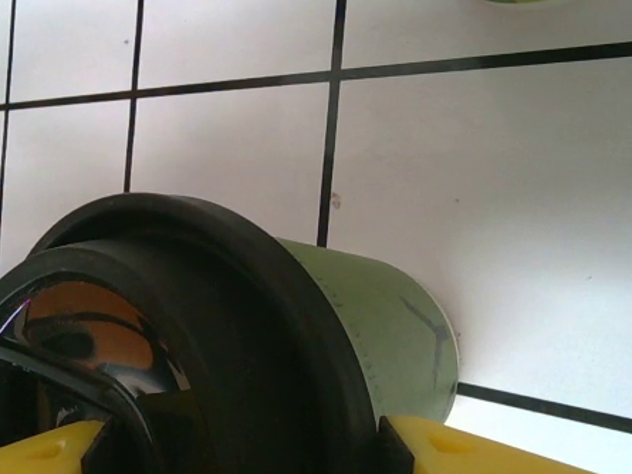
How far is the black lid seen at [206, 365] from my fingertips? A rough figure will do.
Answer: Straight-line range from the fingertips to the black lid seen at [206, 365]: 3 centimeters.
